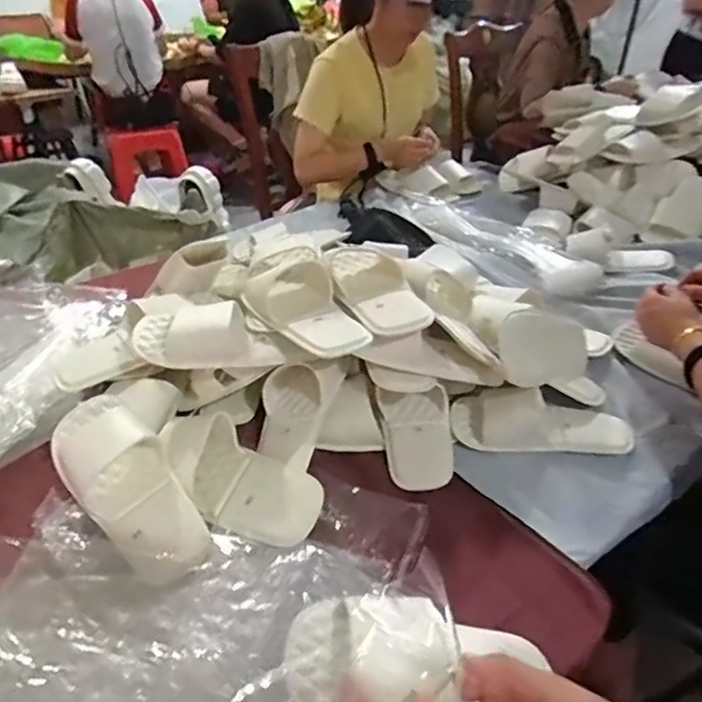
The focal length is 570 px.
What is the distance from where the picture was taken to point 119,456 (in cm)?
62.9

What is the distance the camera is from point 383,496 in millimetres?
657

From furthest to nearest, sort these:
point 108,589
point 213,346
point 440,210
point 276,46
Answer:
point 276,46 → point 440,210 → point 213,346 → point 108,589

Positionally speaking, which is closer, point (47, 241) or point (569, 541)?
point (569, 541)

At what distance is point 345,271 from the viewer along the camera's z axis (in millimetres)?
797

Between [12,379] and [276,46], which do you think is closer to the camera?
[12,379]

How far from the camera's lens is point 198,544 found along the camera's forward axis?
578 mm

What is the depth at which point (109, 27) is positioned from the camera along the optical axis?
194.9 centimetres

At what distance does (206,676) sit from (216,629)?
3.9 cm

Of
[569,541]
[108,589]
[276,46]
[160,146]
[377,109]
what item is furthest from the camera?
[160,146]

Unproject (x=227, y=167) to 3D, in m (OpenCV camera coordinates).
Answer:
(-0.532, -0.791, 2.445)

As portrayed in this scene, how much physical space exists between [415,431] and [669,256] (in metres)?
0.663

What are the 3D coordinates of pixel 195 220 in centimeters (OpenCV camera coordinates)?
(-35.4, -29.6, 129.1)

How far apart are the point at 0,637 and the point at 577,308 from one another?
2.859 feet

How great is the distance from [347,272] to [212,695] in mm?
516

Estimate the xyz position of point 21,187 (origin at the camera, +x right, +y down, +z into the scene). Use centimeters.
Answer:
(-117.4, -58.1, 202.2)

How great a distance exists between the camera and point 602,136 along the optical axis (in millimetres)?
1268

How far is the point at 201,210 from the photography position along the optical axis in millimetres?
1327

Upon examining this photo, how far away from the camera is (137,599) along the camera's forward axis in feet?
1.787

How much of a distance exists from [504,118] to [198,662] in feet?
5.471

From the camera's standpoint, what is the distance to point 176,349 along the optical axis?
66.9cm

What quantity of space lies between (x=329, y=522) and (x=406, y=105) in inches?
44.86

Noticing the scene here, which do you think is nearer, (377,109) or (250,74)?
(377,109)
